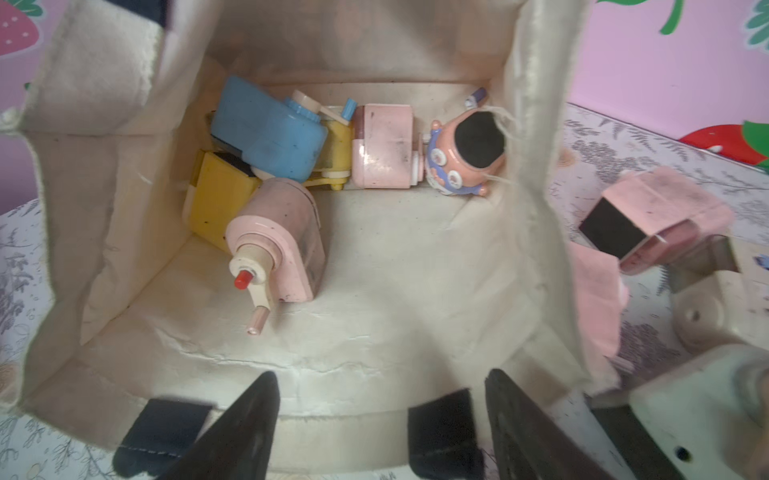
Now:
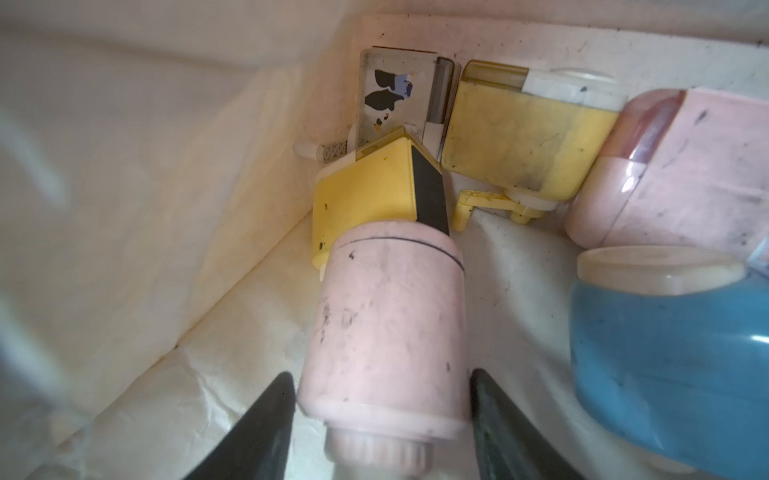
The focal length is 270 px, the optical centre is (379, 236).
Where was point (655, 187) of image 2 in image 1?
[370, 147]
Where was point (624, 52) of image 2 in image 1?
[352, 88]
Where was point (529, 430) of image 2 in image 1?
on the gripper
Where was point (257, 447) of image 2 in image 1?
on the gripper
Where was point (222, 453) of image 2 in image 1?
on the gripper
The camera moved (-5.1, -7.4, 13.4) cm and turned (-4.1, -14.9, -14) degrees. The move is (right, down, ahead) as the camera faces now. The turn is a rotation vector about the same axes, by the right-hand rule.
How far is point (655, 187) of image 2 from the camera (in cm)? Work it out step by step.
Same point in image 1: (370, 147)
Lens distortion: small
Without the rotation = (370, 147) rotated by (4.1, 14.9, 14) degrees = (467, 131)
Shift in x = 467 - 655 = -188 px
Pixels from centre = 467 - 379 = 88 px
Depth = (focal length * move right - pixels from centre * move ahead) / shift = (270 * (-5.1) - 88 * 13.4) / (-188) = (-1377 - 1179.2) / (-188) = -2556.2 / (-188) = 13.6 cm
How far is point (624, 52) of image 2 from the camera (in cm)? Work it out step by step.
Same point in image 1: (352, 88)
Lens distortion: small, but non-square pixels can throw off triangulation
Estimated depth: about 15.2 cm
